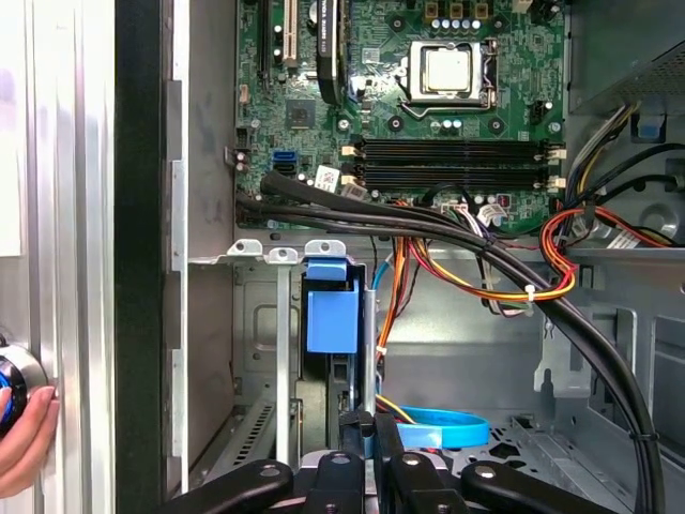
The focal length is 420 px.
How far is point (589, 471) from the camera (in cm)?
26.3
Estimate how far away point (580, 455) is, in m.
0.283
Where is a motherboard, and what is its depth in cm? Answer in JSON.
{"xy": [375, 101], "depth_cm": 31.6}
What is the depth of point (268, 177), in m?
0.261
